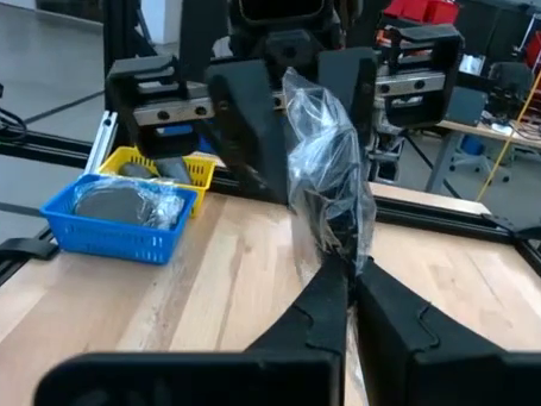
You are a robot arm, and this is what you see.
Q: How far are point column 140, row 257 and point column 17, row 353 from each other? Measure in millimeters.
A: 155 millimeters
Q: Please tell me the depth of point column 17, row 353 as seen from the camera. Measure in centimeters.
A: 34.6 centimeters
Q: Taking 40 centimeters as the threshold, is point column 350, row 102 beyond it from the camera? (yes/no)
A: No
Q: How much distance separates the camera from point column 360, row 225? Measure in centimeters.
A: 10.2 centimeters
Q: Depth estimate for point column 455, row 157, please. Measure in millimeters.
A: 3655 millimeters
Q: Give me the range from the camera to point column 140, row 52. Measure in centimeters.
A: 58.2 centimeters
